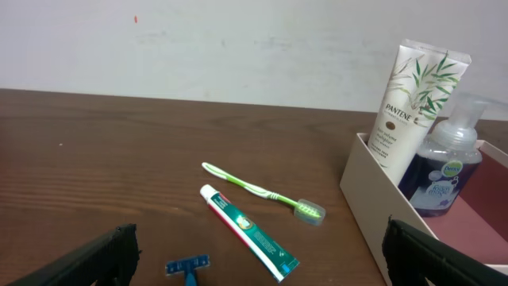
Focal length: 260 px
(1) How far is the toothbrush from where the picture was taken?
Solution: Its depth is about 31.7 cm.
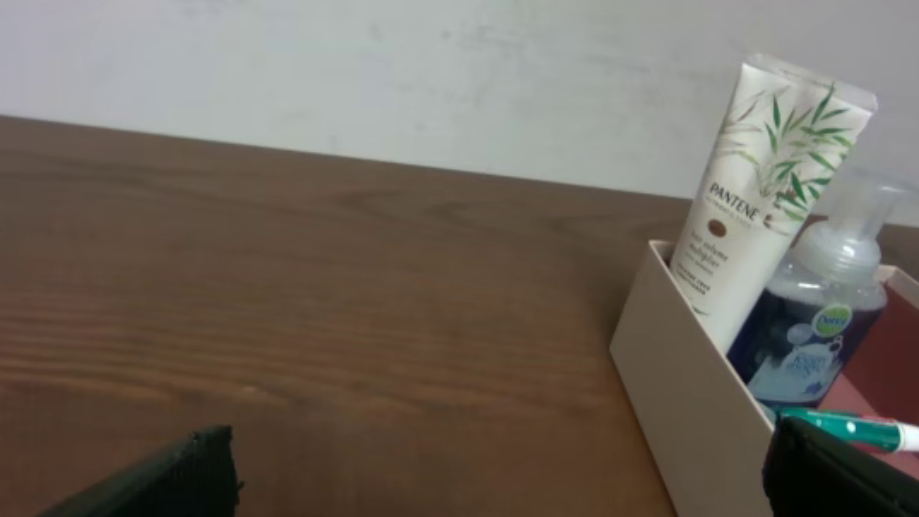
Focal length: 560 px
(2) How far is the bottle @ x=818, y=309 from where the picture was taken?
Solution: Its depth is about 31.8 cm.
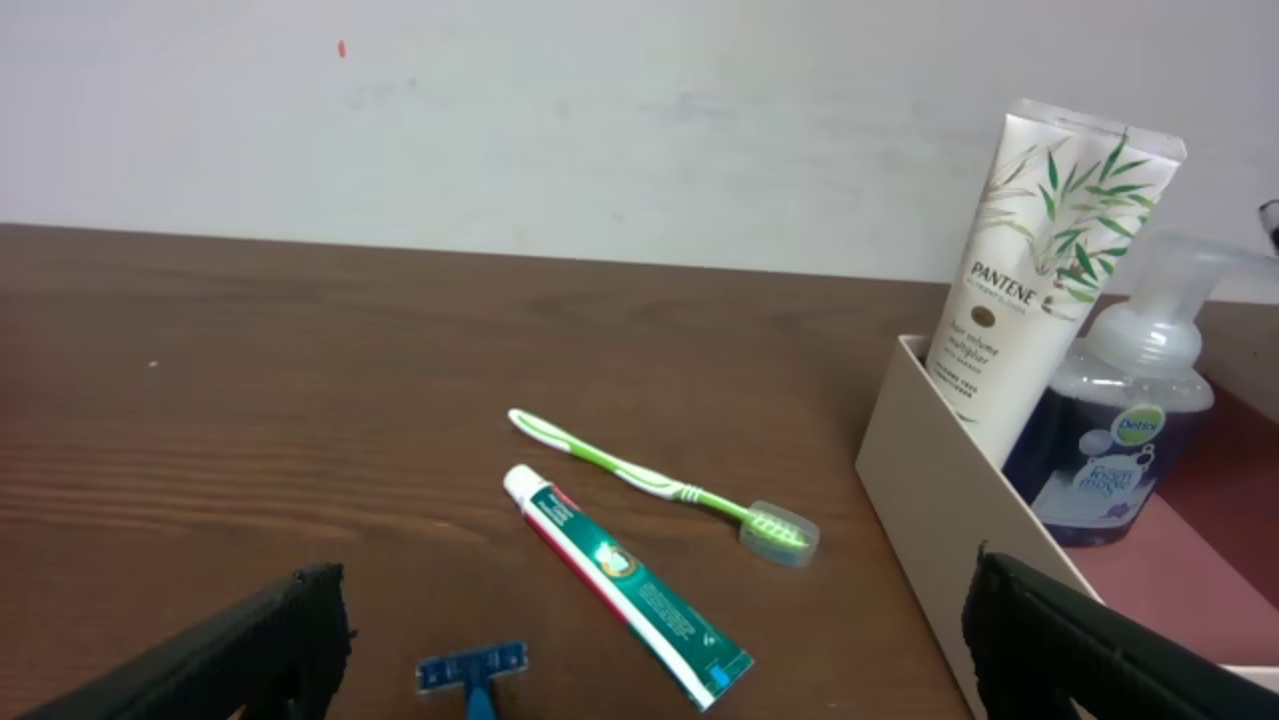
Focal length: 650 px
(3) How far is the toothbrush from where the picture was taken?
Solution: Its depth is about 31.6 cm.
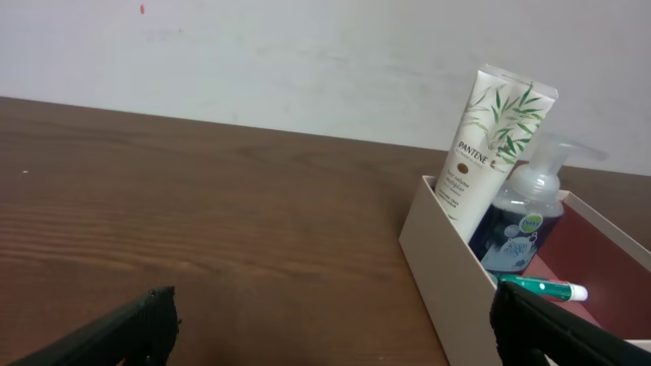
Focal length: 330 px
(4) How far is the small box from where the picture was taken?
Solution: Its depth is about 34.8 cm.
